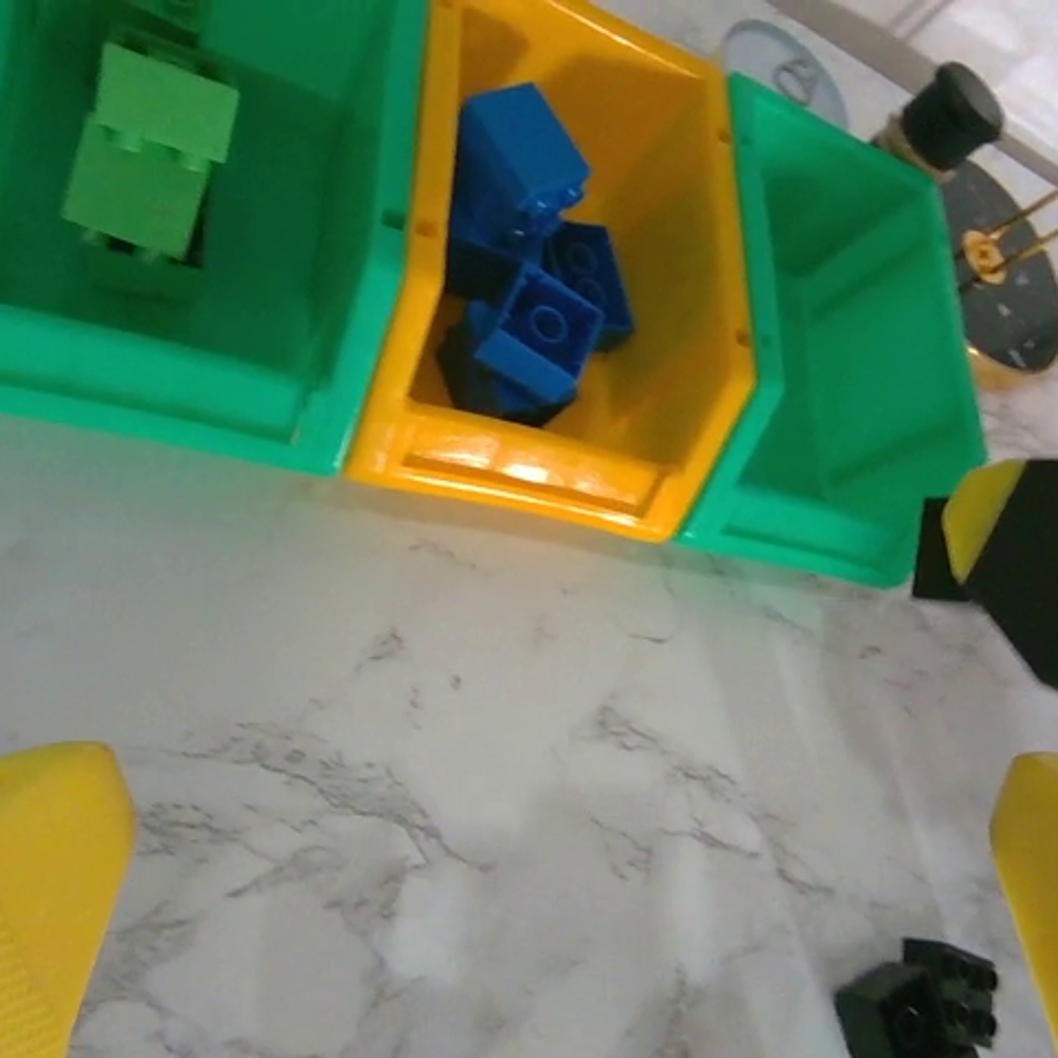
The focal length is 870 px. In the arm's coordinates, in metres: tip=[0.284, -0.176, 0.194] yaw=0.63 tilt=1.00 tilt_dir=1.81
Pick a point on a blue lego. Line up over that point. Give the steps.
Blue lego: pixel (523, 170)
Going straight down, the gripper lands at: (233, 830)
Gap right in the image ≈ 0.050 m
Gap up in the image ≈ 0.204 m
Image right, in the arm's axes = (cos(yaw), sin(yaw)) = (cos(0.63), sin(0.63)) = (0.808, 0.589)
Image up, in the arm's axes = (-sin(yaw), cos(yaw)) = (-0.589, 0.808)
Move = gap right × image right + gap up × image up = 0.050 × (0.808, 0.589) + 0.204 × (-0.589, 0.808) = (-0.080, 0.194) m
New position = tip + move = (0.284, -0.176) + (-0.080, 0.194) = (0.204, 0.018) m
Distance to move = √((-0.080)² + 0.194²) = 0.210 m
Already lined up (within 0.02 m)? 0.210 ≥ 0.02, so no
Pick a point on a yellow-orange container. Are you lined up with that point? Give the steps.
Yellow-orange container: pixel (622, 463)
Going straight down, the gripper lands at: (233, 830)
Gap right in the image ≈ 0.102 m
Gap up in the image ≈ 0.119 m
Image right, in the arm's axes = (cos(yaw), sin(yaw)) = (cos(0.63), sin(0.63)) = (0.808, 0.589)
Image up, in the arm's axes = (-sin(yaw), cos(yaw)) = (-0.589, 0.808)
Move = gap right × image right + gap up × image up = 0.102 × (0.808, 0.589) + 0.119 × (-0.589, 0.808) = (0.012, 0.156) m
New position = tip + move = (0.284, -0.176) + (0.012, 0.156) = (0.296, -0.020) m
Distance to move = √(0.012² + 0.156²) = 0.156 m
Lined up (within 0.02 m)? 0.156 ≥ 0.02, so no
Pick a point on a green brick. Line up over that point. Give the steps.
Green brick: pixel (131, 192)
Going straight down, the gripper lands at: (233, 830)
Gap right in the image ≈ -0.059 m
Gap up in the image ≈ 0.160 m
Image right, in the arm's axes = (cos(yaw), sin(yaw)) = (cos(0.63), sin(0.63)) = (0.808, 0.589)
Image up, in the arm's axes = (-sin(yaw), cos(yaw)) = (-0.589, 0.808)
Move = gap right × image right + gap up × image up = -0.059 × (0.808, 0.589) + 0.160 × (-0.589, 0.808) = (-0.142, 0.095) m
New position = tip + move = (0.284, -0.176) + (-0.142, 0.095) = (0.142, -0.081) m
Distance to move = √((-0.142)² + 0.095²) = 0.171 m
Already lined up (within 0.02 m)? 0.171 ≥ 0.02, so no
